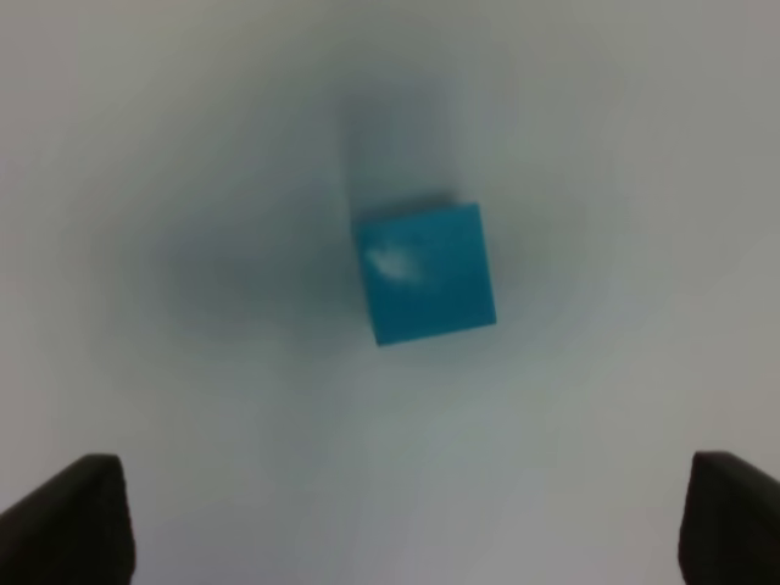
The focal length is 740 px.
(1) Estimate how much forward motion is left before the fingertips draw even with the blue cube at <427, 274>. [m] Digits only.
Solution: 0.120
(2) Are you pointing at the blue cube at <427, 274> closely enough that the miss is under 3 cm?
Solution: Yep.
